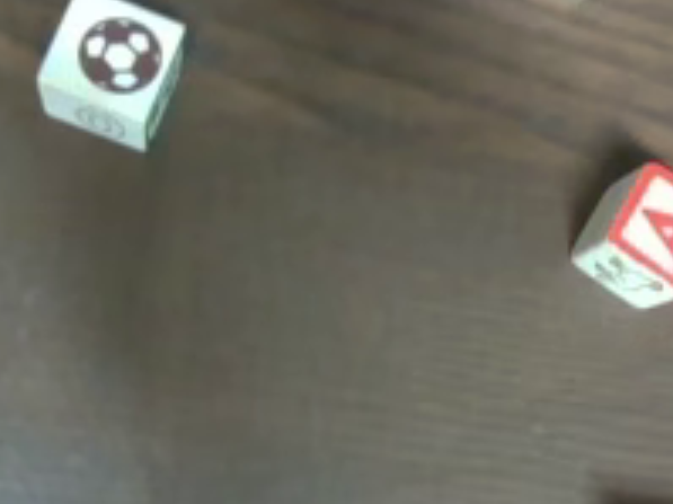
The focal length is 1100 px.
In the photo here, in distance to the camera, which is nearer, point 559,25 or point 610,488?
point 610,488

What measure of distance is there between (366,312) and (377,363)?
0.050 ft

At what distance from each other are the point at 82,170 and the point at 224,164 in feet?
0.131

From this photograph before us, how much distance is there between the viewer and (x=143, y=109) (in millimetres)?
293

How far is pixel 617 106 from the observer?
0.350 meters

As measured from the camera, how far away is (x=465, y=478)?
317 mm

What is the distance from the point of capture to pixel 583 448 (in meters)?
0.325

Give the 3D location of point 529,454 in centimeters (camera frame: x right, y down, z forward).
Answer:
(5.7, 6.0, 32.2)

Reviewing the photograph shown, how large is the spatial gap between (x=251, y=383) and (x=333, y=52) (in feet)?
0.340

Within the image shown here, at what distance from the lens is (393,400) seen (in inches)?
12.54

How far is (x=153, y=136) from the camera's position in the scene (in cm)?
32.1

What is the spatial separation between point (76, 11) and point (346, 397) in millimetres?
129

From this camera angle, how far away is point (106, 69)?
0.293 metres

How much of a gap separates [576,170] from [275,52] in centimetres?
10.0

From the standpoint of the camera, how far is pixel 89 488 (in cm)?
30.0

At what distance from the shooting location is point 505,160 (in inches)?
13.36

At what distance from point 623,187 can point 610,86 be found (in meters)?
0.047

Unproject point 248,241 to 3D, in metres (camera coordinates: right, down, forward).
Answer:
(-0.025, -0.003, 0.321)

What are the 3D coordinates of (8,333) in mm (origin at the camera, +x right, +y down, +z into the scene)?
(-88, 22, 306)

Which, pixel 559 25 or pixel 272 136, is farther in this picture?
pixel 559 25
